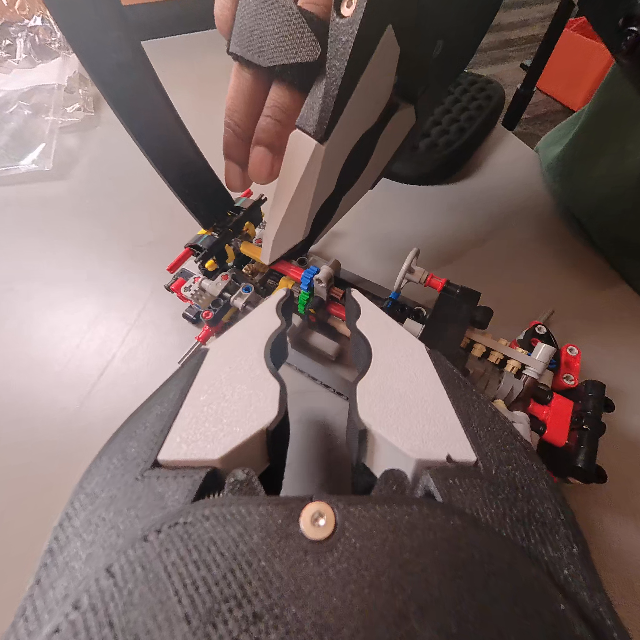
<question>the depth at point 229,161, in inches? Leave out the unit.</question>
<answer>5.1</answer>
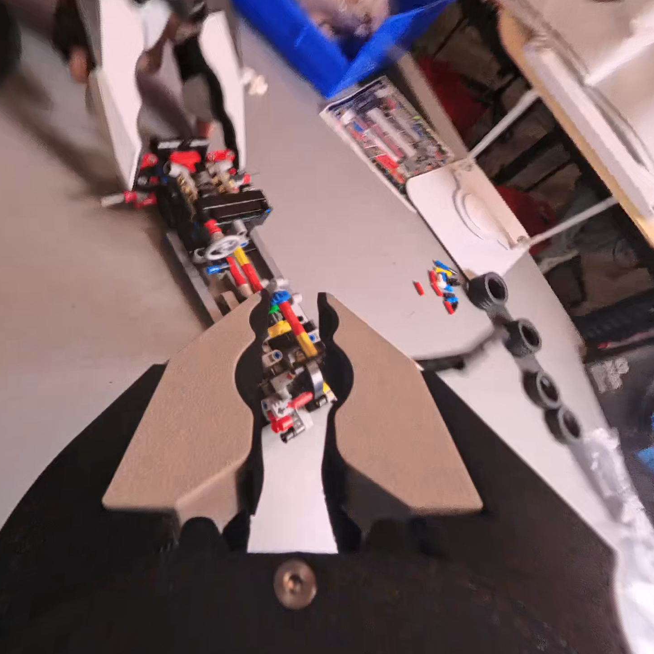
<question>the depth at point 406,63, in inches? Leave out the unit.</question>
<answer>24.5</answer>
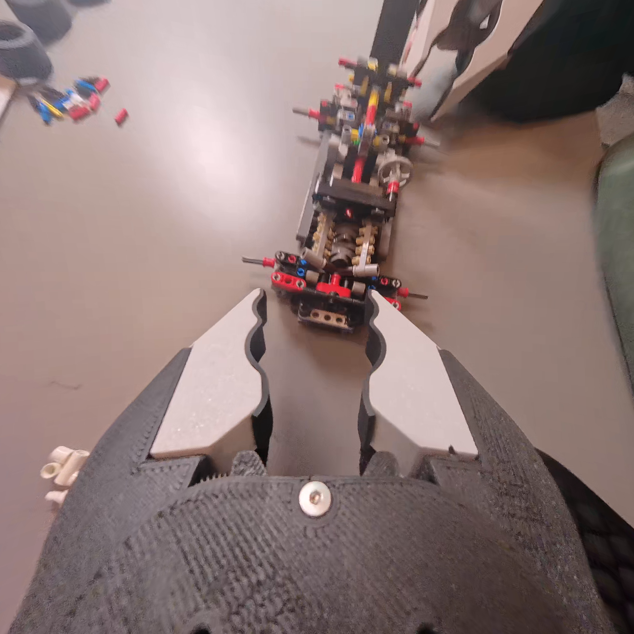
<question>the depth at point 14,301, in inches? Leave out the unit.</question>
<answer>7.0</answer>
